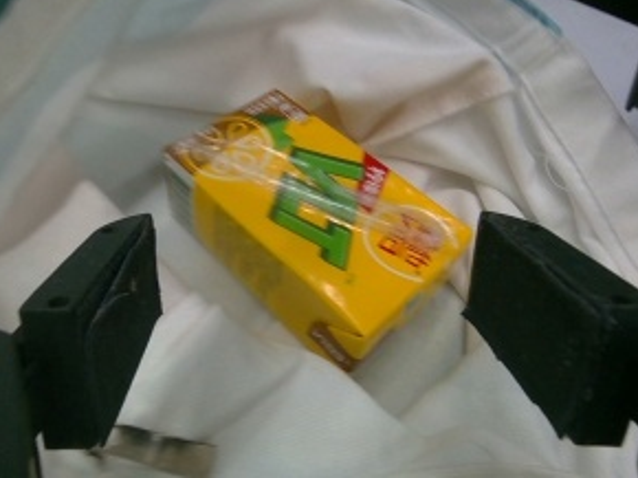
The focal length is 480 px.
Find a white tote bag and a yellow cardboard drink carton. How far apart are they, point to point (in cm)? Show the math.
White tote bag: at (40, 75), depth ≈ 15.2 cm
Yellow cardboard drink carton: at (337, 241), depth ≈ 16.6 cm
Difference across the image ≈ 11.1 cm
Depth difference = 16.6 - 15.2 = 1.4 cm
Distance = √(difference across the image² + depth difference²) = √(11.1² + 1.4²) = 11.2 cm
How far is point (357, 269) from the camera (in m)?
0.16
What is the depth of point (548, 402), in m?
0.08
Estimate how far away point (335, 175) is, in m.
0.19
